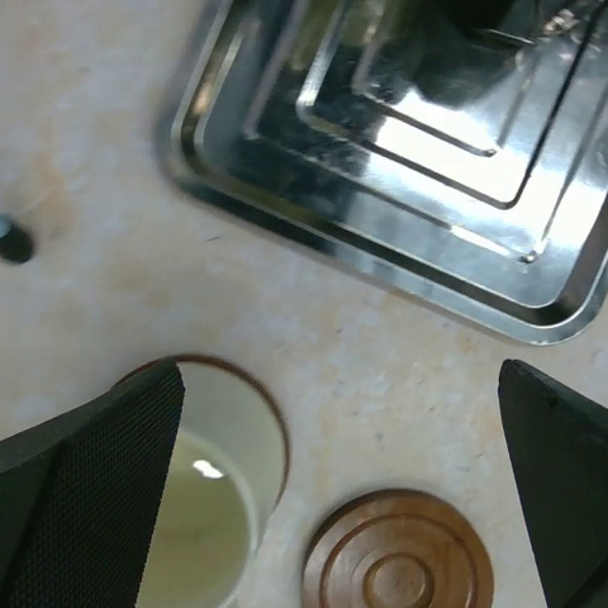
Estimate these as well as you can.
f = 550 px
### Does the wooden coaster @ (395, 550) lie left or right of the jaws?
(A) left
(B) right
B

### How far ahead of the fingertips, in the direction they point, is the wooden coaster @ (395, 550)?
0.010 meters

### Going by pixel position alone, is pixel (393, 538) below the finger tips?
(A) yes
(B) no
A

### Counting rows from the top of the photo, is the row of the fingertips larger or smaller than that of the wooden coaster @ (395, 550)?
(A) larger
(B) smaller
B

